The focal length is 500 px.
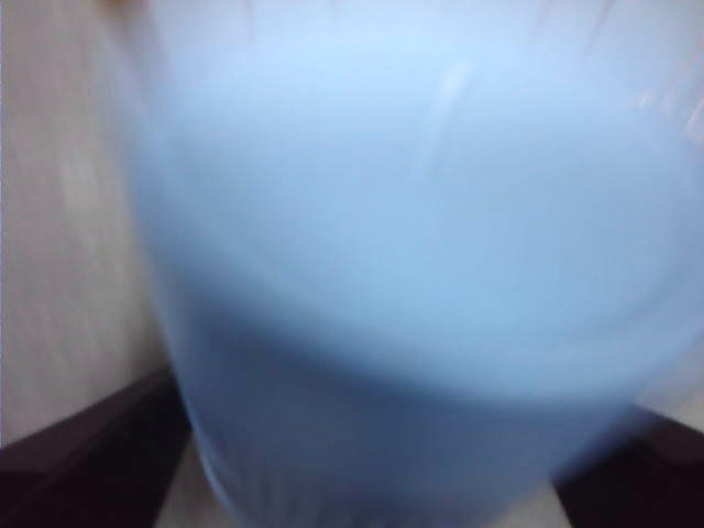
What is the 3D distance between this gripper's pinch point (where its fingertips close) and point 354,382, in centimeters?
2.4

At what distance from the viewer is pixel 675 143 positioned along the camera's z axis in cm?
27.4

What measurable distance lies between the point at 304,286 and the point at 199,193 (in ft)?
0.233

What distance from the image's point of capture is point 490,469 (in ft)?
0.486

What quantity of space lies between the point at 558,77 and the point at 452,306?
162 mm

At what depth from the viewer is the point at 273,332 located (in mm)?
181

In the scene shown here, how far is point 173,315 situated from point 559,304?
6.56 inches

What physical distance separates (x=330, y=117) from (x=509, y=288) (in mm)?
128

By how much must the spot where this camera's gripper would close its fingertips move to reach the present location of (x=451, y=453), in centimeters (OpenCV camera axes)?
(2.6, 2.6, 0.7)

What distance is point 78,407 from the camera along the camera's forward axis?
0.631 feet

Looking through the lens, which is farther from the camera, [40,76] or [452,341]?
[40,76]

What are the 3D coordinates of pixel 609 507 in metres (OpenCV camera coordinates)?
(0.045, 0.044, 0.090)

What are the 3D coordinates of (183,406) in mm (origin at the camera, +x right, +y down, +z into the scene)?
(-40, 32, 112)

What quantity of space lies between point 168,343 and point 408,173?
0.138m

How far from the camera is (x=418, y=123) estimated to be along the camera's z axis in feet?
0.877

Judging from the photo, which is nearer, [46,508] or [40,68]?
[46,508]

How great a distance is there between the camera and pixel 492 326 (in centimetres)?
21.5

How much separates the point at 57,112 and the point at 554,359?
0.911 feet

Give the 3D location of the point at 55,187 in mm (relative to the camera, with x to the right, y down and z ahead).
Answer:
(-148, -38, 244)

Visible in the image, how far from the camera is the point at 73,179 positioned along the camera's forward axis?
0.809 ft

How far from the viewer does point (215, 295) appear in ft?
0.677

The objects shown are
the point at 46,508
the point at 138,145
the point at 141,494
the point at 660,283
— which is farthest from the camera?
the point at 138,145

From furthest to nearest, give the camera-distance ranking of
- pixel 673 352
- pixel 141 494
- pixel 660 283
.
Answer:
1. pixel 660 283
2. pixel 673 352
3. pixel 141 494

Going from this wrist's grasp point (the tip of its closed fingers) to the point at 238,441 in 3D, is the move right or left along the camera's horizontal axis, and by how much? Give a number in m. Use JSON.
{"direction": "left", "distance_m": 0.031}

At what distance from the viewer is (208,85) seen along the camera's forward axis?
10.56 inches

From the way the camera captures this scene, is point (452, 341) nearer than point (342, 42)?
Yes

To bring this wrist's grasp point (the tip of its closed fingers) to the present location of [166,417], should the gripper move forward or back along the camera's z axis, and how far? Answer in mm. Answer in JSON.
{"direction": "back", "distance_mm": 28}
